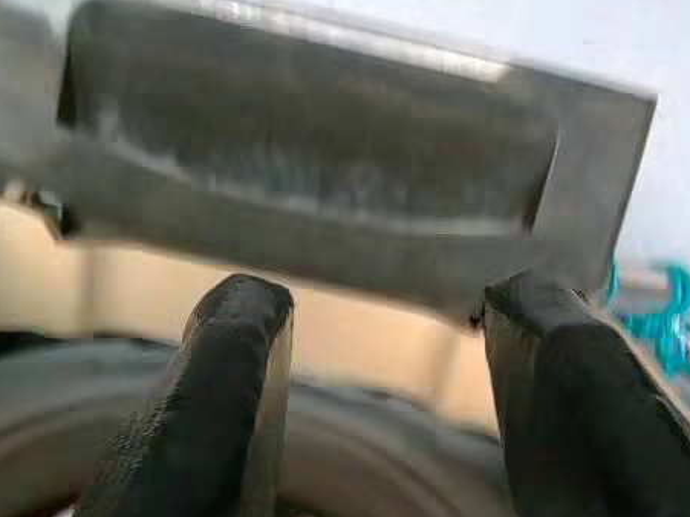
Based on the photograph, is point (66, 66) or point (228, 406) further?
point (66, 66)

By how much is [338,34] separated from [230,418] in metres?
0.380

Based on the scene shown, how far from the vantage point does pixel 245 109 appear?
40.2cm

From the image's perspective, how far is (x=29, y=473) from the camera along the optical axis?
0.393 m

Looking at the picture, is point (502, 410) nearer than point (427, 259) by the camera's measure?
Yes

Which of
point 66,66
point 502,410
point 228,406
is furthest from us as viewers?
point 66,66

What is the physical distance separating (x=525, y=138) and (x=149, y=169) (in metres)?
0.245

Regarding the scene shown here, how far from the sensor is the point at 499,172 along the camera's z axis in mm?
404

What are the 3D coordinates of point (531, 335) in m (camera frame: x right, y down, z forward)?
(0.024, 0.010, 0.079)

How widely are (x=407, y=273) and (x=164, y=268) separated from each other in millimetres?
164

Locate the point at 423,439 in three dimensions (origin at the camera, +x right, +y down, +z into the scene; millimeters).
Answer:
(55, 128, 440)

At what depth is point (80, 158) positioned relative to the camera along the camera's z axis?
1.312 ft

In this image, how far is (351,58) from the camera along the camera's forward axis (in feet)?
1.311

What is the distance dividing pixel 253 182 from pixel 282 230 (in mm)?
37

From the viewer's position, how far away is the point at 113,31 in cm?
38.6

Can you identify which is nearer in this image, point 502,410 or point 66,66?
point 502,410

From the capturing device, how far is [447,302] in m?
0.416

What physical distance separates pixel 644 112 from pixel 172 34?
30.3 cm

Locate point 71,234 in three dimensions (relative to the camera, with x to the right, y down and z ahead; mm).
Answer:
(-185, -16, 415)

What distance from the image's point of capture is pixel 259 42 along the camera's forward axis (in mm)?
396

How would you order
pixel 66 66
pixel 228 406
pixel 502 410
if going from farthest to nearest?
pixel 66 66
pixel 502 410
pixel 228 406

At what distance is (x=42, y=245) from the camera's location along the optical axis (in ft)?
1.319

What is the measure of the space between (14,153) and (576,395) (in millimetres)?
416
